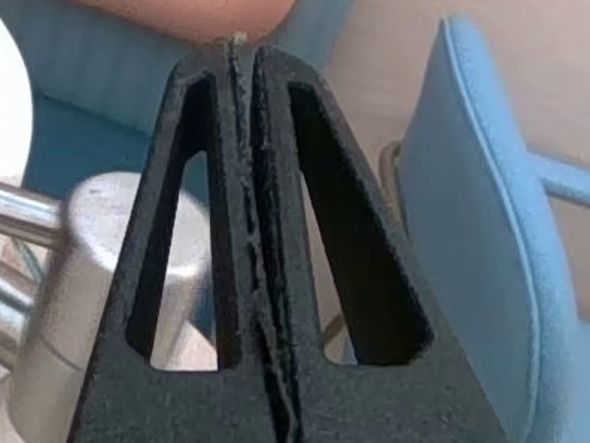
Prompt: which one closer to camera, the point at (434, 75) or the point at (522, 38)?
Response: Pretty sure it's the point at (434, 75).

Prompt: the depth at the point at (535, 369) in centimeters?
Response: 73.8 cm, roughly.

Prompt: Estimate how far from the lens the point at (102, 133) is. (Unit: centimeters)
Response: Its depth is about 121.1 cm.

Prompt: is the camera less than 160 cm away from the point at (318, 39)
Response: yes

Prompt: What is the distance between the point at (535, 369) and the point at (102, 133), measured point to point in centimeters?
Response: Looks like 66.4 cm.

Prompt: how far away is the point at (118, 105) from the camera in this shot
(Unit: centimeters)
Response: Looks like 119.6 cm.

Prompt: I'm checking: the point at (556, 145) further than 89 cm from the camera?
Response: yes

